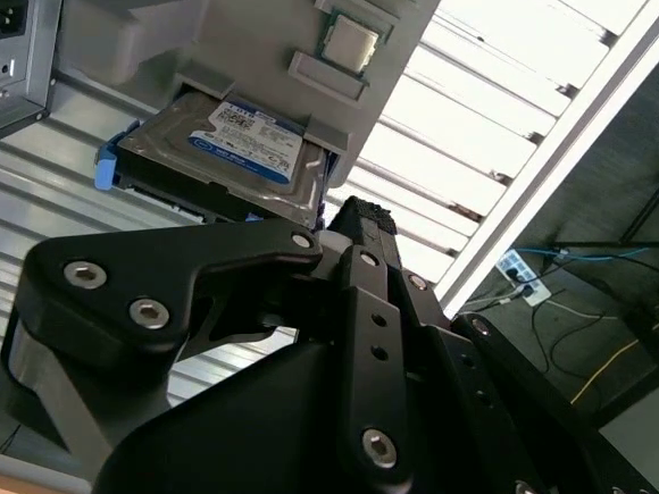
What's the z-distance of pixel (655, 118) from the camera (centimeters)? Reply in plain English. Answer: From the viewpoint of this photo, pixel (655, 118) is 113.4 centimetres away.
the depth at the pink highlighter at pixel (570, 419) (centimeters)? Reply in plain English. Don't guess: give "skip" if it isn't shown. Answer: skip
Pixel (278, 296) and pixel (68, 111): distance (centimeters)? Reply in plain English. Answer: Measured in 3D, the distance from pixel (278, 296) to pixel (68, 111) is 34.2 centimetres.
